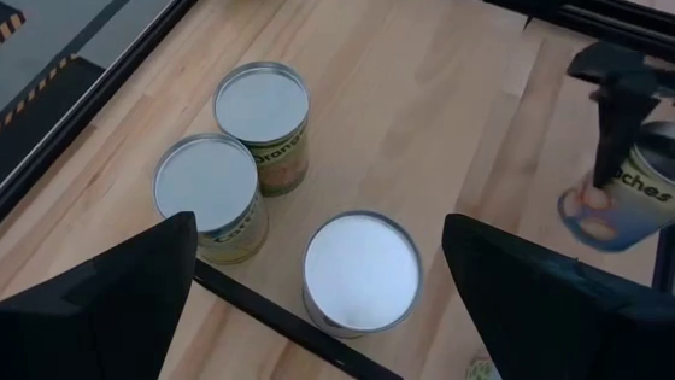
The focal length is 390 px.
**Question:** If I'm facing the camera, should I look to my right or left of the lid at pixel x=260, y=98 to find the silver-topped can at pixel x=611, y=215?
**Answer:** left

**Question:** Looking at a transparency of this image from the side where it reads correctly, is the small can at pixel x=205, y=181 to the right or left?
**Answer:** left

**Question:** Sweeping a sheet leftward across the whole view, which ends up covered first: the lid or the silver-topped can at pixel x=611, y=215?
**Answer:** the silver-topped can

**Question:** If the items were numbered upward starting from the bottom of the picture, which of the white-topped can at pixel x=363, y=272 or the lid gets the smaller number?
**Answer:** the white-topped can

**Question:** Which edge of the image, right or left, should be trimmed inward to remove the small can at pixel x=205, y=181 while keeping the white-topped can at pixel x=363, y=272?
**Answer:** left

